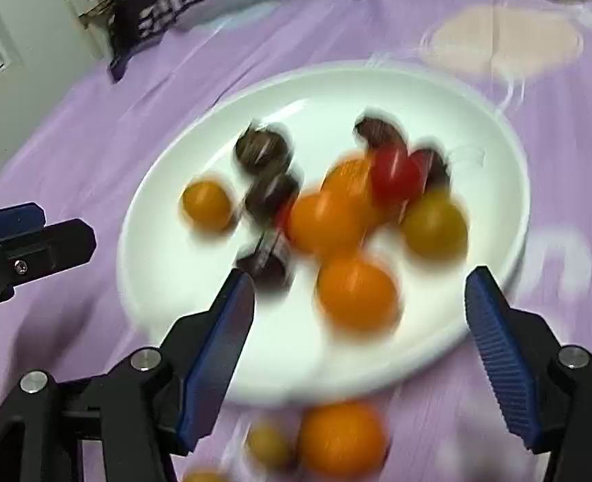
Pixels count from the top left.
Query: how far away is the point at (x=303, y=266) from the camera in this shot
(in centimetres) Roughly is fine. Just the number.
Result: 25
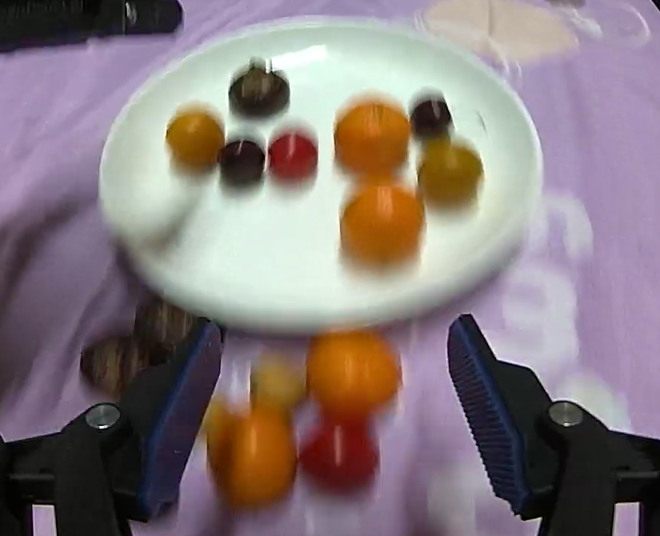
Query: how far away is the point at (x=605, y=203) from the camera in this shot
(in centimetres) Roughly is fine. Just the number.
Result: 24
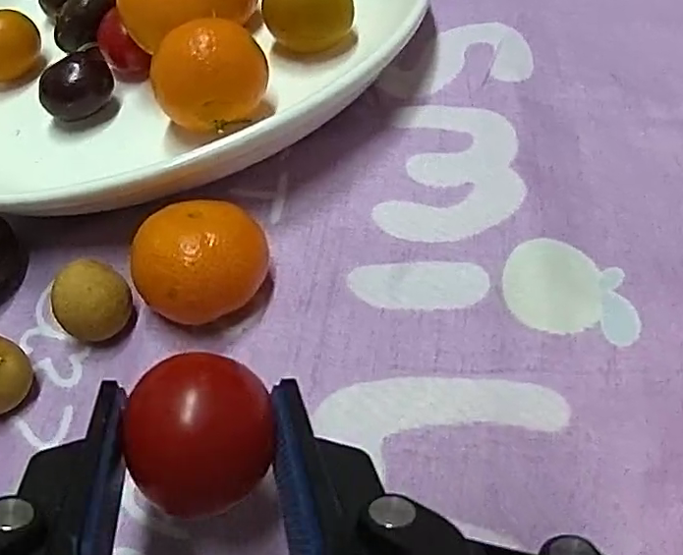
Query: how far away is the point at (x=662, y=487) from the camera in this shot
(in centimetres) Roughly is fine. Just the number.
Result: 13
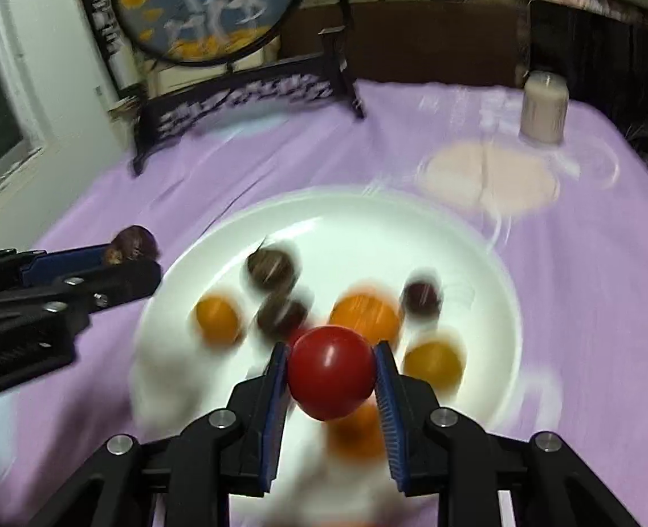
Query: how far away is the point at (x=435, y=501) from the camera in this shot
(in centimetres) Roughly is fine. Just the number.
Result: 15
